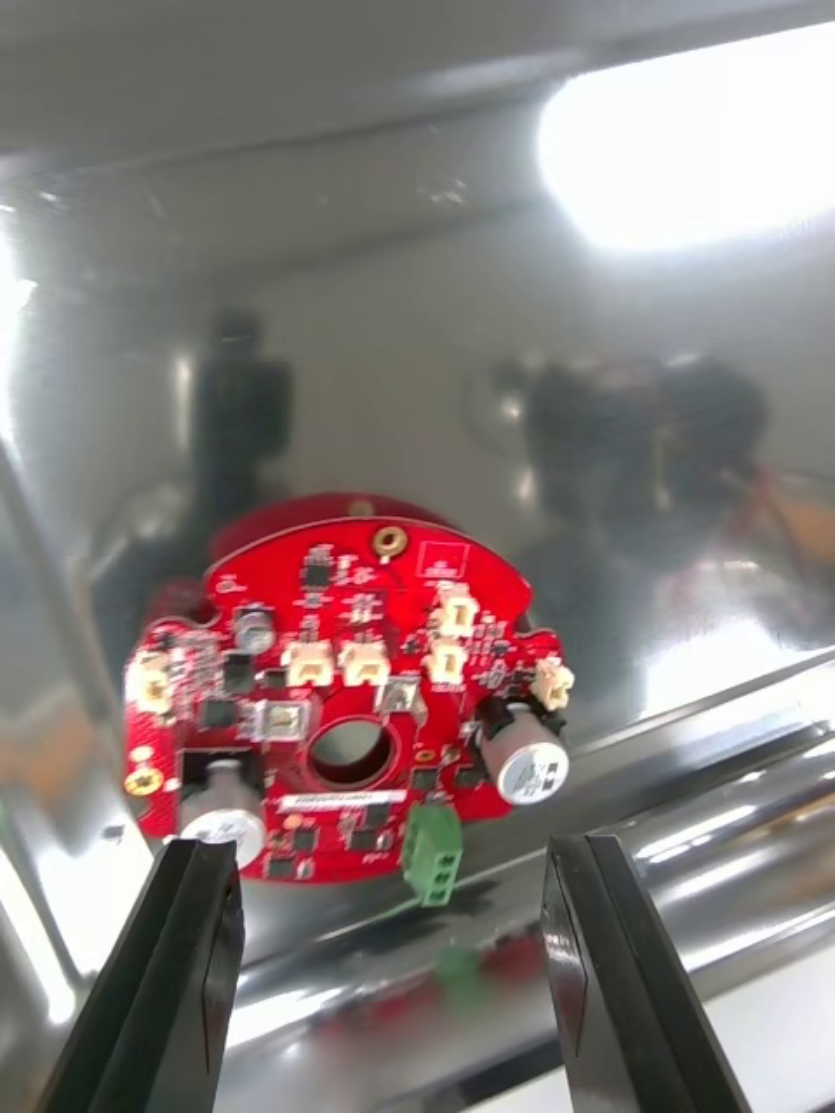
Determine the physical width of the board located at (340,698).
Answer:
About 89 mm.
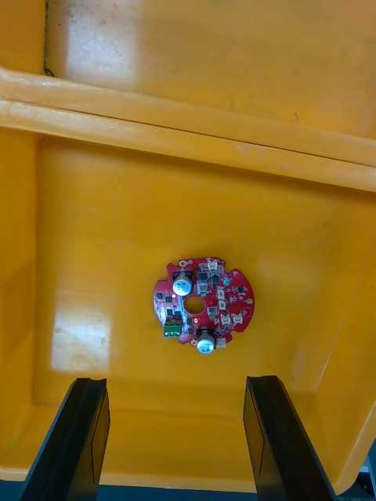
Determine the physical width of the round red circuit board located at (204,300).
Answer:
About 93 mm.
